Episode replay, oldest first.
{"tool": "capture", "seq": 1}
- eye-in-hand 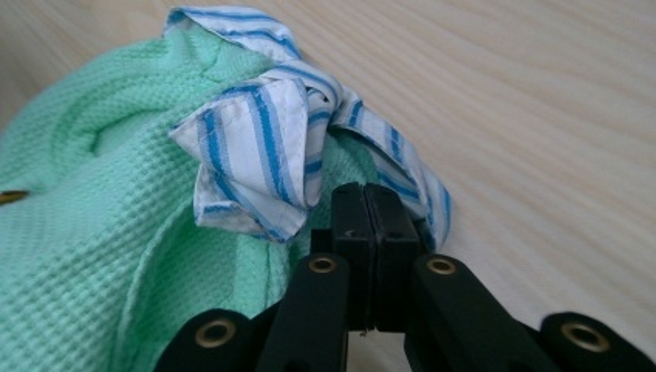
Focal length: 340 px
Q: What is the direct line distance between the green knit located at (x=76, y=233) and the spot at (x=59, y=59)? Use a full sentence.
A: As the crow flies, the green knit located at (x=76, y=233) to the spot at (x=59, y=59) is 13.0 cm.
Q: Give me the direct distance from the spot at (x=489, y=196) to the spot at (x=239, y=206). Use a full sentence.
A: The spot at (x=489, y=196) and the spot at (x=239, y=206) are 9.0 cm apart.
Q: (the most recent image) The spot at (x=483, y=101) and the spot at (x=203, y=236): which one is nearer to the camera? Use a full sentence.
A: In the comparison between the spot at (x=483, y=101) and the spot at (x=203, y=236), the closer to the camera is the spot at (x=203, y=236).
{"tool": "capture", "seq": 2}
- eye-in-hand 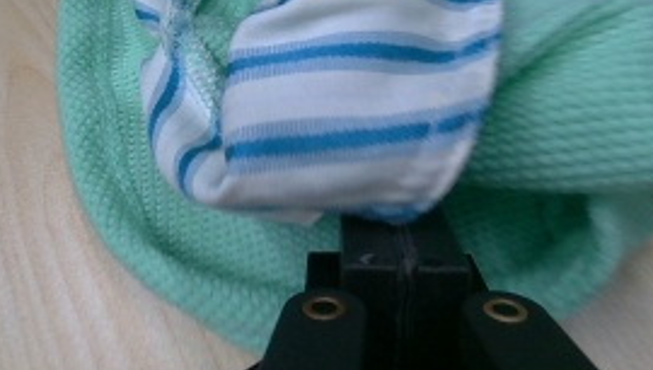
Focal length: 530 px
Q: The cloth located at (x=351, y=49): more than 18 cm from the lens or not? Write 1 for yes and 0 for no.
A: 0
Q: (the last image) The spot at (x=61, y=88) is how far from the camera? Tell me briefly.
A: The spot at (x=61, y=88) sits 14.1 cm from the camera.
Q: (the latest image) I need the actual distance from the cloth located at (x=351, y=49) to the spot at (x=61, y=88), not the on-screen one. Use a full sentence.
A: The segment joining the cloth located at (x=351, y=49) and the spot at (x=61, y=88) has a length of 10.1 cm.
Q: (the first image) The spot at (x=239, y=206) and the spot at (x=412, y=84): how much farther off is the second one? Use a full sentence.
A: With the spot at (x=239, y=206) set to zero depth, the spot at (x=412, y=84) sits at 6.5 cm.
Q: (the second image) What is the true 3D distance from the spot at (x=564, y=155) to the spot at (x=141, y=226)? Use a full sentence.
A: In the real scene, the spot at (x=564, y=155) and the spot at (x=141, y=226) are separated by 8.2 cm, point to point.
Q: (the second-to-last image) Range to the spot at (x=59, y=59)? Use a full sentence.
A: The range from the camera to the spot at (x=59, y=59) is 16.0 cm.
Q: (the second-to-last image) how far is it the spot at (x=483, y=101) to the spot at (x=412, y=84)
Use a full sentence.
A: Going straight from the spot at (x=483, y=101) to the spot at (x=412, y=84) covers 3.1 cm.
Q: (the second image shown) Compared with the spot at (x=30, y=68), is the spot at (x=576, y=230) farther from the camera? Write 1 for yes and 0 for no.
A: 0
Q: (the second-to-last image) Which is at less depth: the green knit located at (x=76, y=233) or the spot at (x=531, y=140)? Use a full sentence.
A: Of the green knit located at (x=76, y=233) and the spot at (x=531, y=140), nearest the camera position is the green knit located at (x=76, y=233).
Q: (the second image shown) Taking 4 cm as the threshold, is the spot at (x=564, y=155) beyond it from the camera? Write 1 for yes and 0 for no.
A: 1
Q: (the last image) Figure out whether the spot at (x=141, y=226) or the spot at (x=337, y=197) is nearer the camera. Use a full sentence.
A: Between the spot at (x=337, y=197) and the spot at (x=141, y=226), the one more in the foreground is the spot at (x=337, y=197).
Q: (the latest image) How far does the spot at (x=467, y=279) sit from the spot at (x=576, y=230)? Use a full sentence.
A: A string stretched from the spot at (x=576, y=230) to the spot at (x=467, y=279) would measure 3.2 cm.
